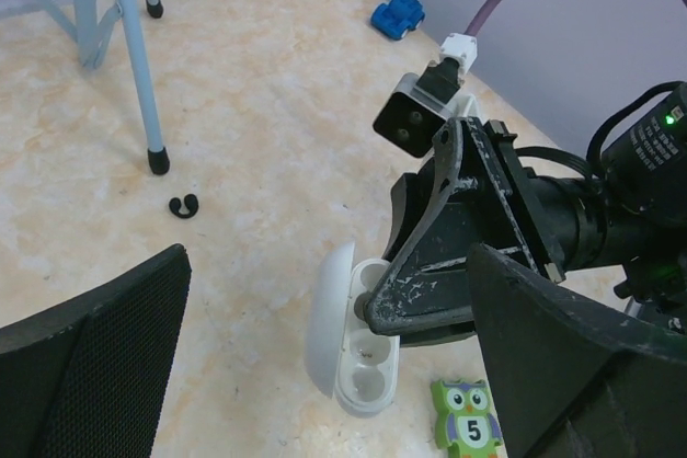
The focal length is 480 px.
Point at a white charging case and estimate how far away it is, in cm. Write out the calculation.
Pixel: (351, 356)
Endpoints: (351, 242), (351, 414)
Apparent span = 414 - 242 = 172 px
Actual span ≈ 6.7 cm
Distance = focal length * actual span / apparent span = 480 * 6.7 / 172 = 18.7 cm
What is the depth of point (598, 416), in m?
0.077
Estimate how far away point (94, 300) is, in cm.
9.6
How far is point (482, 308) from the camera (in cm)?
13.3
